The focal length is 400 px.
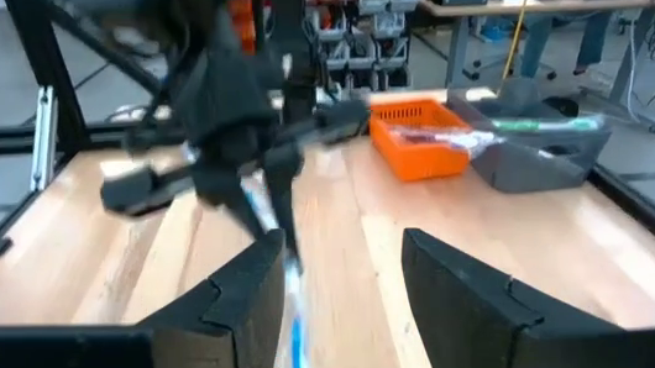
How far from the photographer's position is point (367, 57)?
7.302 ft

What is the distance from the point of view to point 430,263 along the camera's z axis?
0.088 m

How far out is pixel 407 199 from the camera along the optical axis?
0.499m

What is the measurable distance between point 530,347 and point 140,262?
0.416m

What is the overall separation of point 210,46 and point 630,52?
3.132 metres

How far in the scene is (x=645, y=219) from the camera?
1.475 feet

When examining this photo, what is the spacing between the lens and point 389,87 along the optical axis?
234.8 centimetres

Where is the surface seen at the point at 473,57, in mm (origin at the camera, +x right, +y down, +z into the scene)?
(1265, -1104, 3514)

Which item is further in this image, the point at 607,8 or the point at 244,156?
the point at 607,8

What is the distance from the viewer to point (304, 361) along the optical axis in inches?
12.31

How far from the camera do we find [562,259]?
408 millimetres

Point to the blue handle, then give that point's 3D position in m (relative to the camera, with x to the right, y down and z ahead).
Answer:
(298,346), at (-0.024, 0.131, 0.324)

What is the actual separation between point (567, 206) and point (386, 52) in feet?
6.263

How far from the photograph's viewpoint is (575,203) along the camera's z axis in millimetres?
490

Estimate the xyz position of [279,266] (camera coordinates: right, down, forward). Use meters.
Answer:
(-0.011, 0.018, 0.088)

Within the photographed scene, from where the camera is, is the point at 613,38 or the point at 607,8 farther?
the point at 613,38

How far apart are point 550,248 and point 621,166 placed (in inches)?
88.14

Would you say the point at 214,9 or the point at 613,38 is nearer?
the point at 214,9
